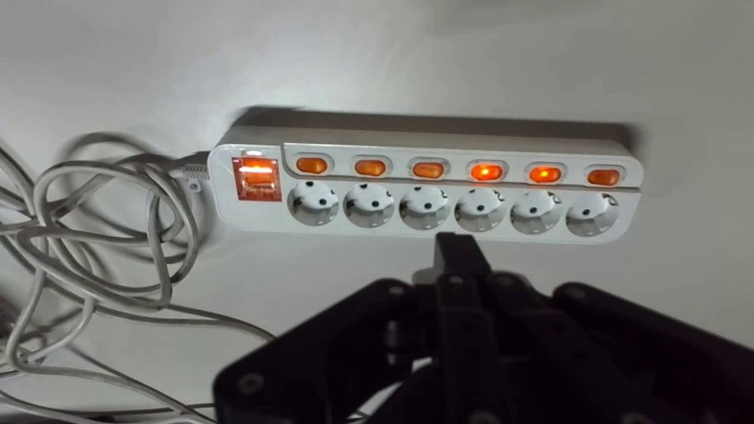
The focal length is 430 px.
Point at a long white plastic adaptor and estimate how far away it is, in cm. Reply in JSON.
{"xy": [457, 168], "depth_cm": 31.1}
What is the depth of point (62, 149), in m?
0.348
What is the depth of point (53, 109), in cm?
33.0
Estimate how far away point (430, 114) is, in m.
0.326
